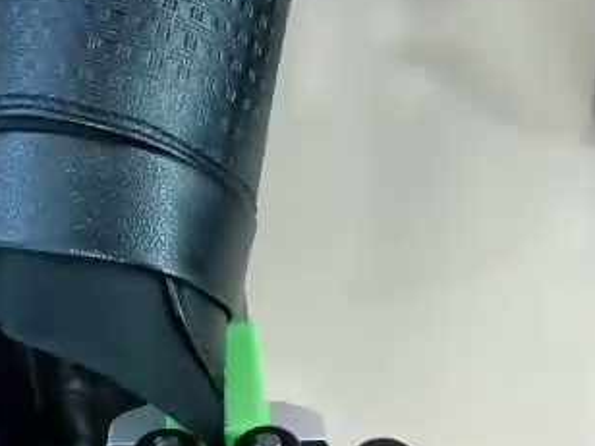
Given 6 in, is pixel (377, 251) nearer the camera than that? No.
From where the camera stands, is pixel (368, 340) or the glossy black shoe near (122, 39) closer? Should be the glossy black shoe near (122, 39).
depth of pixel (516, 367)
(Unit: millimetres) Looks like 323 mm.
